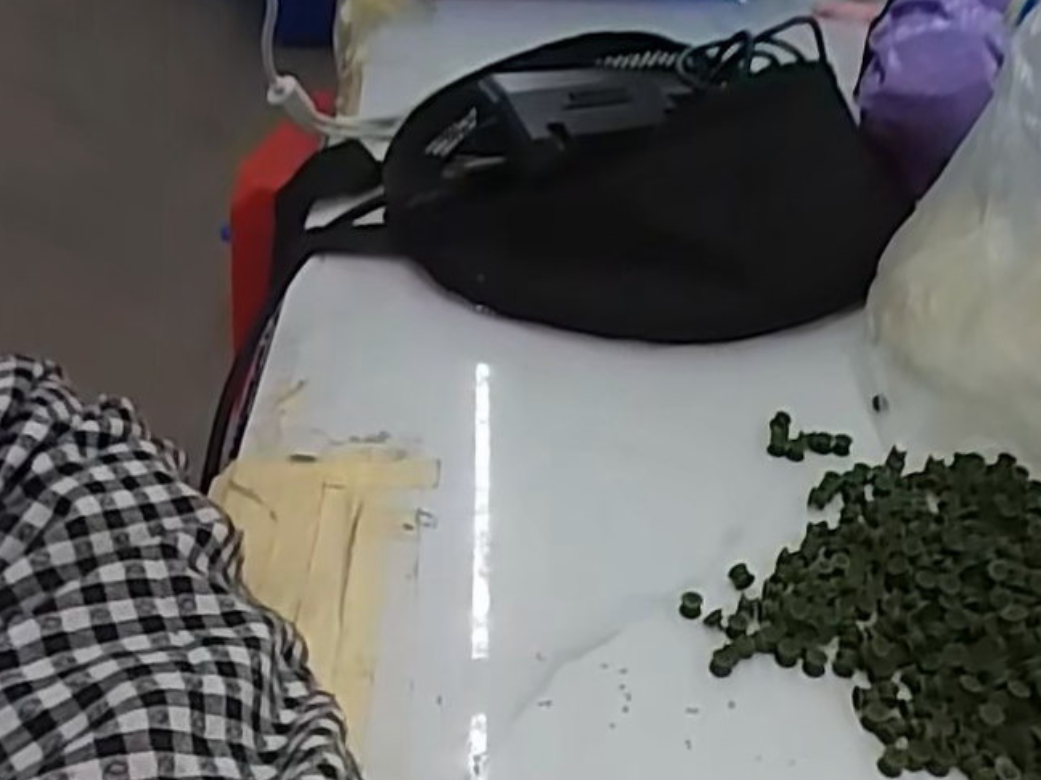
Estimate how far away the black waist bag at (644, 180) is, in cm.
49.4
